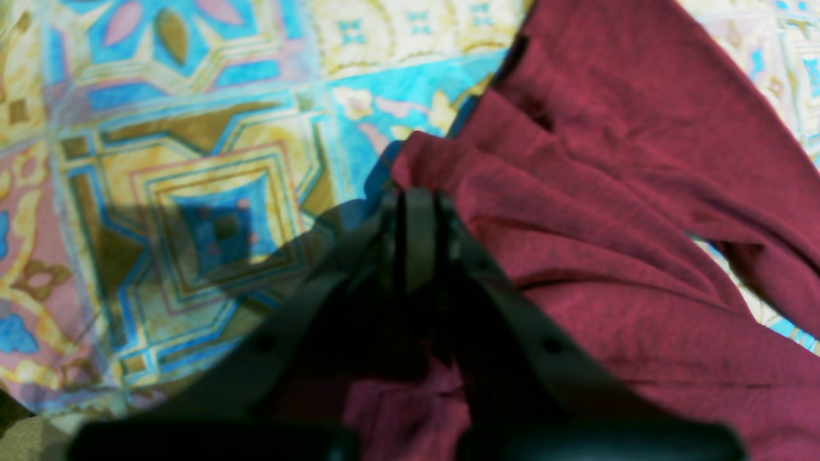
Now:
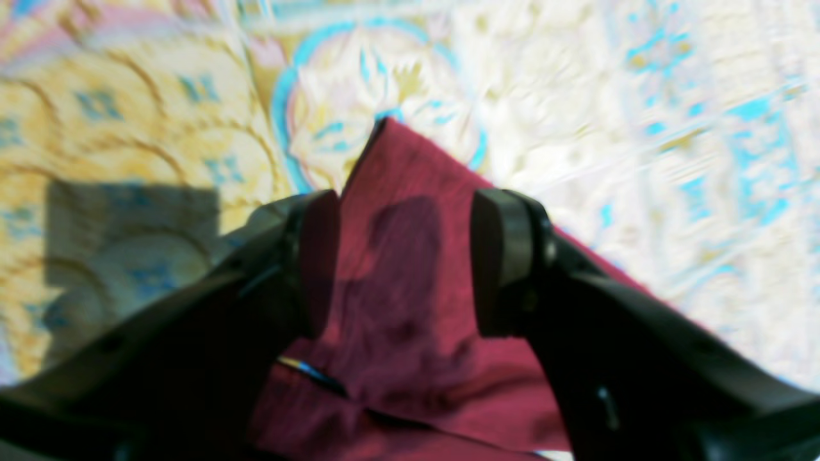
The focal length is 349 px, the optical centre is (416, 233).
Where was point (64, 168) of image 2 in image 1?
out of view
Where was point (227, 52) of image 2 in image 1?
out of view
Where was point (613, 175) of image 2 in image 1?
[765, 22]
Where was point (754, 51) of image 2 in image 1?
out of view
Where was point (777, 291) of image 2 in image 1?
out of view
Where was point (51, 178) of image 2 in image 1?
out of view
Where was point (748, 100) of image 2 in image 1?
out of view
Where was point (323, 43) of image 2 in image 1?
out of view
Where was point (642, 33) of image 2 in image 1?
out of view
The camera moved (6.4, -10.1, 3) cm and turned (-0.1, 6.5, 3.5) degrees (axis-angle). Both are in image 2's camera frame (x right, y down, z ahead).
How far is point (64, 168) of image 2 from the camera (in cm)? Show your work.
Same point in image 1: out of view, so can't triangulate
Depth ≈ 10.3 cm
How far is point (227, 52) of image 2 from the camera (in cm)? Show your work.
Same point in image 1: out of view, so can't triangulate
Depth ≈ 12.0 cm
